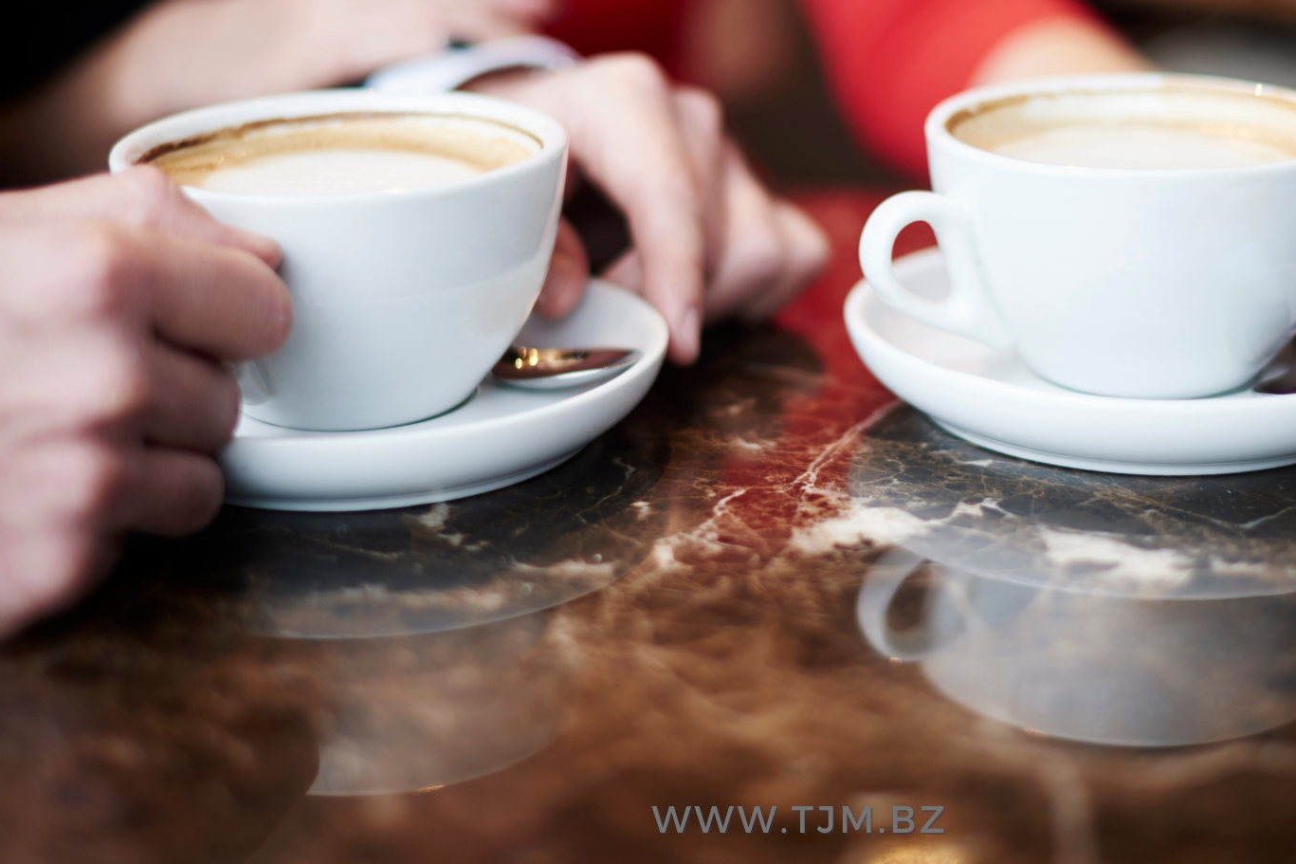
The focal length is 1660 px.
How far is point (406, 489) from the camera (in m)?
0.38
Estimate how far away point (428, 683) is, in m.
0.32
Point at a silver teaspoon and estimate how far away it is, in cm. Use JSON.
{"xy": [560, 367], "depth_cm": 42.7}
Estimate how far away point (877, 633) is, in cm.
33.6
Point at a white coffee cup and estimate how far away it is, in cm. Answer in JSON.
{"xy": [1130, 239], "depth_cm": 38.6}
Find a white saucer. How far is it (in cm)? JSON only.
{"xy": [1140, 423], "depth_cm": 38.1}
